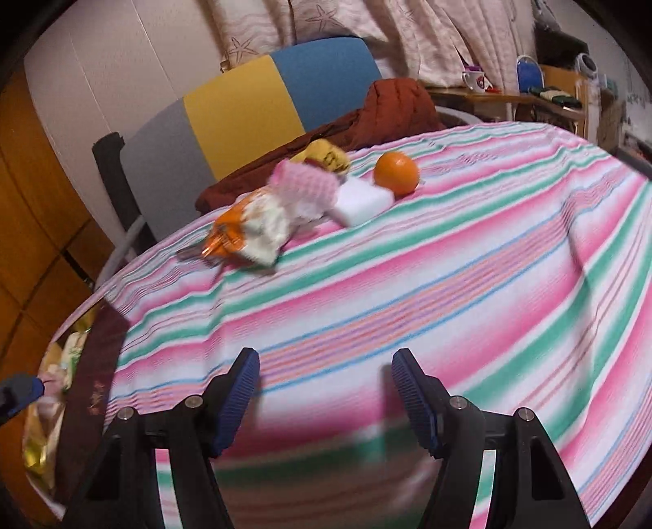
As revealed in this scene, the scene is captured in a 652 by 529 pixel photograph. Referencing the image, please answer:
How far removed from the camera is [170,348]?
20.0 cm

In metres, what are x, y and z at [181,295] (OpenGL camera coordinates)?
(-0.162, -0.011, -0.252)

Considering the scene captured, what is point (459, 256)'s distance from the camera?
0.574 ft

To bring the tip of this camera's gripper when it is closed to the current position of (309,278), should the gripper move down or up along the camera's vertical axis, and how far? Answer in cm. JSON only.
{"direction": "up", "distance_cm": 4.3}

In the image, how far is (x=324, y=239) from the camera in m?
0.239

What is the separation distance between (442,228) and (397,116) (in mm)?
340

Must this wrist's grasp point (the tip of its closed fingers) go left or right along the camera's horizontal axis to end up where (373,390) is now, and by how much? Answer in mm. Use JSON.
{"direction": "right", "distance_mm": 26}

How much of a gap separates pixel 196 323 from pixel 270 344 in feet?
0.323

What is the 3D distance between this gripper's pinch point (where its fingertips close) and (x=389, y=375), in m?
0.037

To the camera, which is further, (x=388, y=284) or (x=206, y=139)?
(x=206, y=139)

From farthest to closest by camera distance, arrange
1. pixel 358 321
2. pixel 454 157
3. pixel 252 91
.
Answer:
pixel 252 91 > pixel 454 157 > pixel 358 321

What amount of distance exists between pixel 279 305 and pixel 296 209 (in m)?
0.091

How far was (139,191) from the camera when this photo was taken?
78.0 centimetres

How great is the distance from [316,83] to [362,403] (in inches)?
38.65

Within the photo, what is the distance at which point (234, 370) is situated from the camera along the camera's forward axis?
0.095 meters

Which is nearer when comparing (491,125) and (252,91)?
(491,125)

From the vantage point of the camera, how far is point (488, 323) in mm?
130

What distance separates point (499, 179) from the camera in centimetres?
23.5

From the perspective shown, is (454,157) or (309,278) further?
(454,157)

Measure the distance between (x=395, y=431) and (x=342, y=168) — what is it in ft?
0.840

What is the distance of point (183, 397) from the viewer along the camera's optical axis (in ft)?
0.528

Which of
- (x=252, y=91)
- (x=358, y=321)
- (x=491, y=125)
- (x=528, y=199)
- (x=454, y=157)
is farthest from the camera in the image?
(x=252, y=91)

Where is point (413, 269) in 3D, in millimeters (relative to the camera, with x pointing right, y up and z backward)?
(66, 12, -180)

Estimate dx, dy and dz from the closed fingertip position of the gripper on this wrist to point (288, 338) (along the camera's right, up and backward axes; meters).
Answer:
(-0.025, 0.001, -0.039)

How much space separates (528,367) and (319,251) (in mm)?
190

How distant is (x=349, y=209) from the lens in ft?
0.768

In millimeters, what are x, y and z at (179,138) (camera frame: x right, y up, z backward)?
(-546, 559, -713)
